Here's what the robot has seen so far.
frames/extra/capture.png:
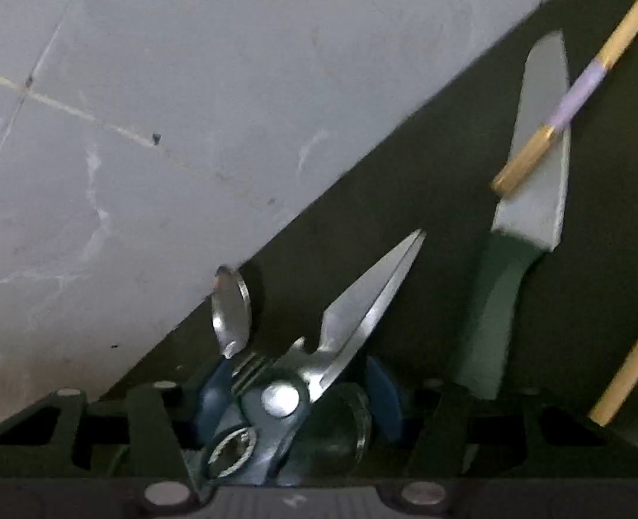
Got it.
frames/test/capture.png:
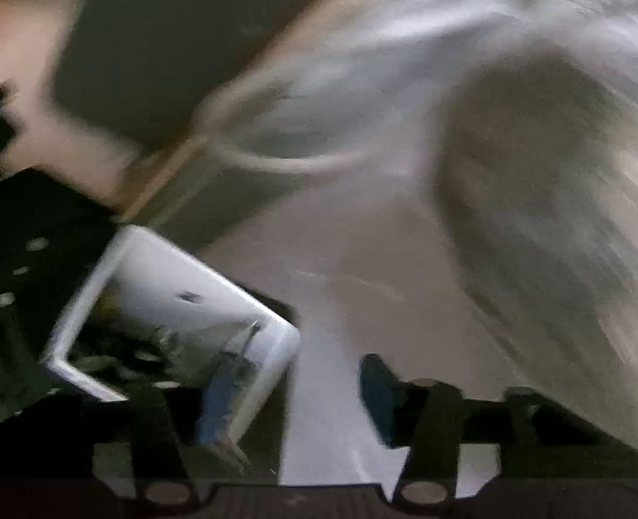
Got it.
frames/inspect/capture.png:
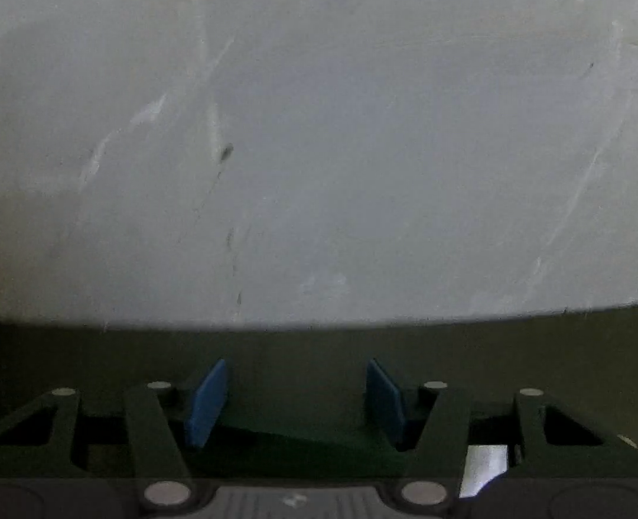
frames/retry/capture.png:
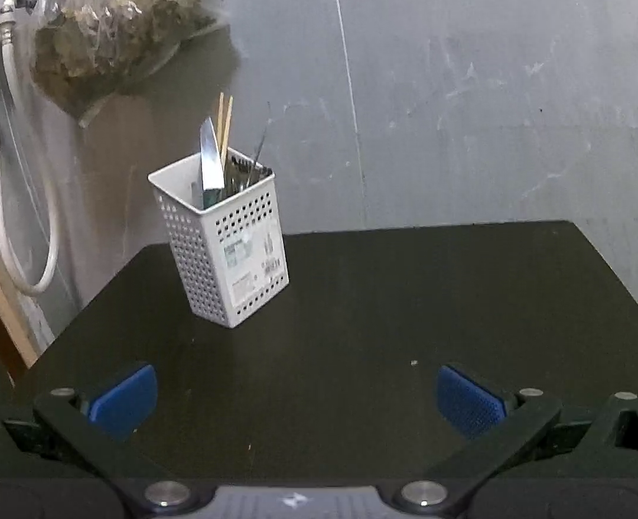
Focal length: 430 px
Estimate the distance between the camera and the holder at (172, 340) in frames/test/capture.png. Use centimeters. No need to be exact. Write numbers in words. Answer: Twenty-eight centimetres.
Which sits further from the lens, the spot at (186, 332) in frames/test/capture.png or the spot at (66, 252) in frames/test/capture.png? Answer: The spot at (186, 332) in frames/test/capture.png.
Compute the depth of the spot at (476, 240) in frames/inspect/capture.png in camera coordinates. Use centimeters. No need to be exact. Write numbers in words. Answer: Sixteen centimetres.
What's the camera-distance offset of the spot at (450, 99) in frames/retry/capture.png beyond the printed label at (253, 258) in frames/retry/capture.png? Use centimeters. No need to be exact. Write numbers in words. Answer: Eight centimetres.
